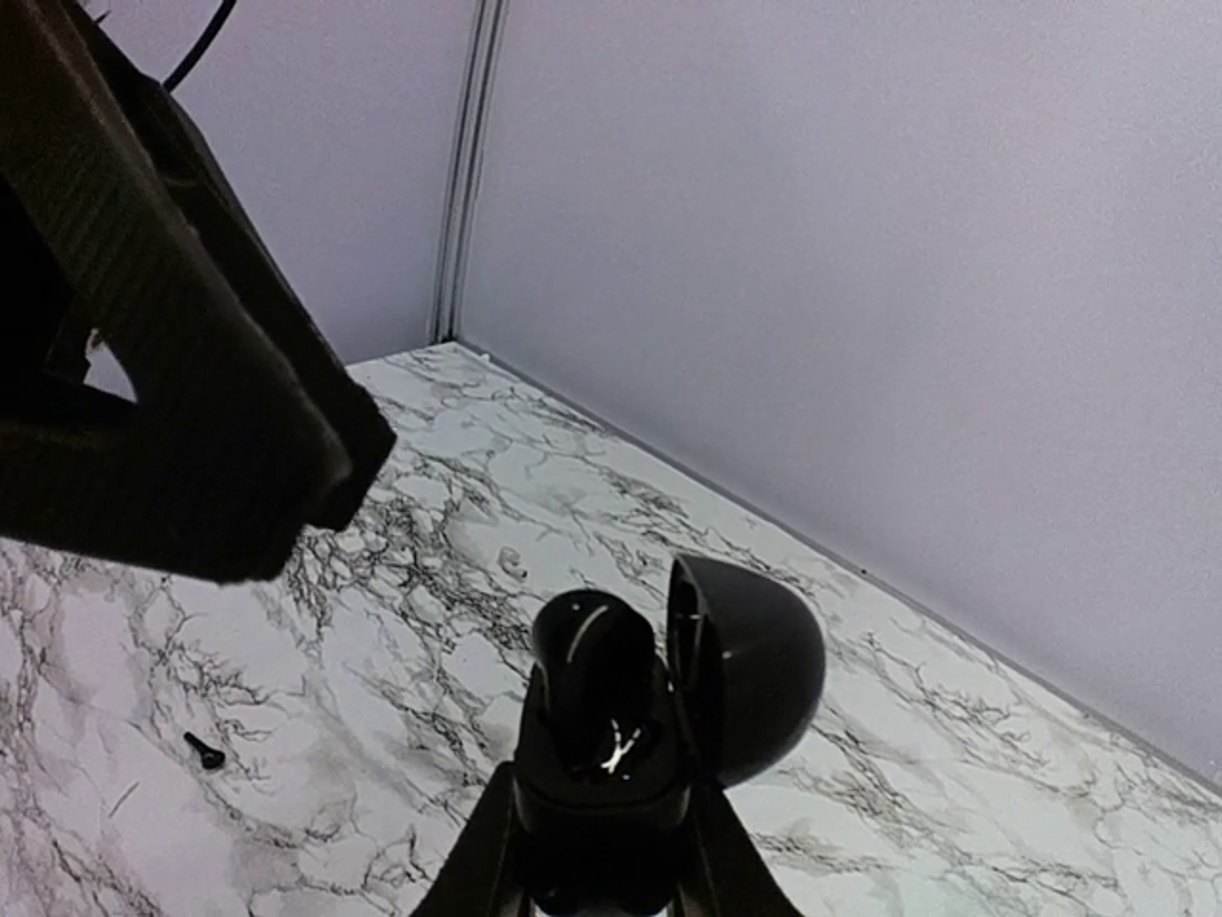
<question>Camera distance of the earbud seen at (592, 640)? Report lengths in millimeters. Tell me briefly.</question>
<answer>Measured from the camera, the earbud seen at (592, 640) is 79 mm away.</answer>
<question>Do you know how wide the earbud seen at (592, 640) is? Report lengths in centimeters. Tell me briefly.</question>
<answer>The true width of the earbud seen at (592, 640) is 1.3 cm.</answer>
